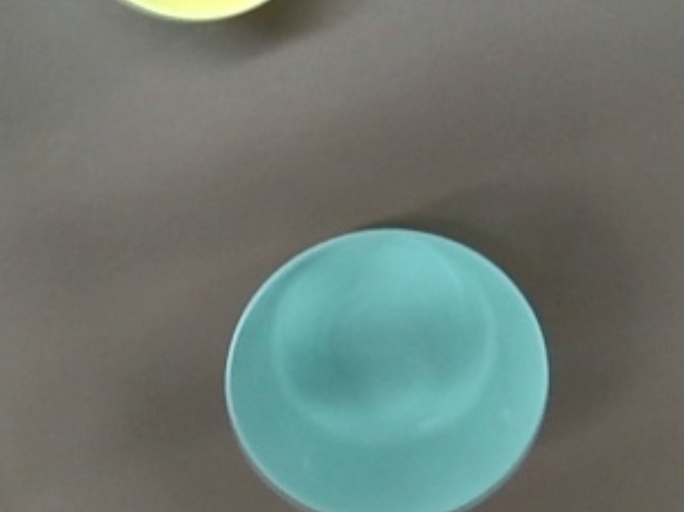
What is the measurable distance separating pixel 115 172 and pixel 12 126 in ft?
0.133

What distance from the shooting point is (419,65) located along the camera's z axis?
13.30 inches

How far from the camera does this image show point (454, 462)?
0.359 meters

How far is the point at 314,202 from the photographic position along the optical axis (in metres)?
0.353

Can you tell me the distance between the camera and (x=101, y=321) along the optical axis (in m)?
0.367

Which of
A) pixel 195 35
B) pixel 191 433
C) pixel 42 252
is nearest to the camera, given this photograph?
pixel 195 35

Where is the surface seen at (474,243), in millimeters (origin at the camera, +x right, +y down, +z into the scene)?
(54, -5, 358)

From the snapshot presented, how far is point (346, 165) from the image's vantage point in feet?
1.144

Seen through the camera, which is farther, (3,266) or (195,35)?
(3,266)

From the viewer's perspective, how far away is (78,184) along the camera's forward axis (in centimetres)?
35.1

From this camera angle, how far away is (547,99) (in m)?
0.341

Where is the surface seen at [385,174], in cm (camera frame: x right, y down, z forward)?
(1.7, -3.1, 35.0)

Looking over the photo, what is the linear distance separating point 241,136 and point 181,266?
0.191 feet

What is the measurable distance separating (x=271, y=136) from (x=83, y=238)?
85 mm

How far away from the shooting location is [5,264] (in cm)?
36.0

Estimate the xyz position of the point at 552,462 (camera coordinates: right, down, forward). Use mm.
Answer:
(95, 93, 388)

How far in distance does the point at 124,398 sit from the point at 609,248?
21.2 centimetres

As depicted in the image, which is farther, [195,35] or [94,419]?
[94,419]

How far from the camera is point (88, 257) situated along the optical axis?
1.179ft

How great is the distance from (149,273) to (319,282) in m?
0.068

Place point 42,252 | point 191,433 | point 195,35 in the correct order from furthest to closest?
point 191,433 > point 42,252 > point 195,35

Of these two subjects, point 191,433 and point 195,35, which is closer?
point 195,35

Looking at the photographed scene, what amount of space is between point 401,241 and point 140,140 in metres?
0.107
